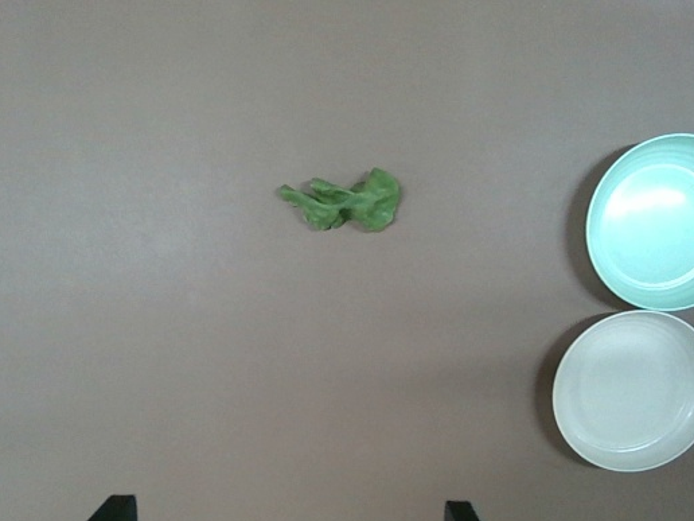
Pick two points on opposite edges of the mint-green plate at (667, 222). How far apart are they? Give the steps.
Physical span ≈ 19.7 cm
Opposite edges: (668, 135), (668, 310)
Span in pixels = 310 − 135 = 175 px
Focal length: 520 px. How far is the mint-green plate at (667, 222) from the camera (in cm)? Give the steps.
Depth = focal length × physical span ÷ span in pixels = 520 × 19.7 ÷ 175 = 58.5 cm
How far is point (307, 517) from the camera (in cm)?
65.9
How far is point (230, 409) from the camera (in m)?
0.639
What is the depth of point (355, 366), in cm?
63.3
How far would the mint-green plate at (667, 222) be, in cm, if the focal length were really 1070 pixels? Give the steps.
Depth = focal length × physical span ÷ span in pixels = 1070 × 19.7 ÷ 175 = 120.5 cm
